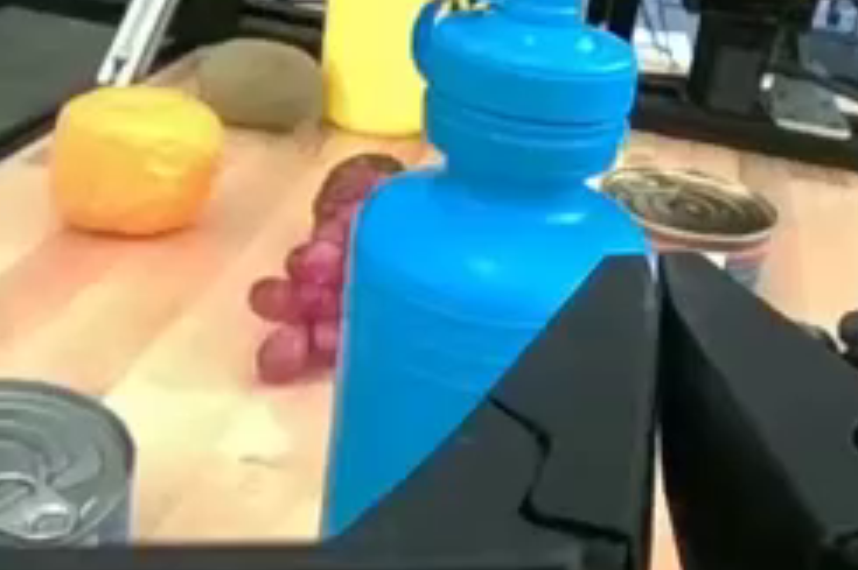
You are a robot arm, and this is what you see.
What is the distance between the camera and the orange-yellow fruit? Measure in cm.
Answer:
49.2 cm
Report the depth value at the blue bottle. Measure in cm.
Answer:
22.2 cm
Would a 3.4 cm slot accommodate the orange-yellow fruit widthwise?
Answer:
no
